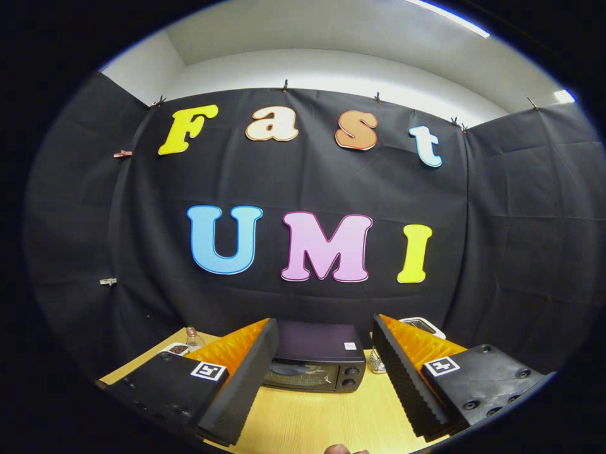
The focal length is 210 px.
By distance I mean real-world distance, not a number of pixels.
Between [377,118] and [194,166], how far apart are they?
3.172 ft

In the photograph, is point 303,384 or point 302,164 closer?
point 303,384

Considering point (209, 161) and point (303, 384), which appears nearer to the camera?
point (303, 384)

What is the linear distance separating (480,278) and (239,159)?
1.39 metres

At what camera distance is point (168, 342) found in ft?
2.00

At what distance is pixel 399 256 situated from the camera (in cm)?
85.2

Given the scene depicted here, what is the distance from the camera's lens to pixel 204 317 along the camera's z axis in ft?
2.60

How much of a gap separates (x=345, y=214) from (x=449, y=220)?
1.913 ft

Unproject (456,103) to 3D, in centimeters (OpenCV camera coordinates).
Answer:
(117.0, -117.2, 100.0)

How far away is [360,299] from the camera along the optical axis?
32.66 inches

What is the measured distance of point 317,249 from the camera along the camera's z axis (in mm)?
833

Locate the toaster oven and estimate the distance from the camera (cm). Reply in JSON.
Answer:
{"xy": [316, 363], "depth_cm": 38.8}

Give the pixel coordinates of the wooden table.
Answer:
[307, 422]

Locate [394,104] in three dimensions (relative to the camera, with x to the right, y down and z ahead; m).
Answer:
(0.511, -0.842, 0.930)

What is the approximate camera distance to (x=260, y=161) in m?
0.87

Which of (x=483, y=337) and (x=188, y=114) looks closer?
(x=483, y=337)

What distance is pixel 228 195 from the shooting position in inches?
33.33

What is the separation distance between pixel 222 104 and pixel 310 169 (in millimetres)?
686

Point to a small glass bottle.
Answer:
(192, 338)

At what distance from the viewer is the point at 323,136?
894 mm
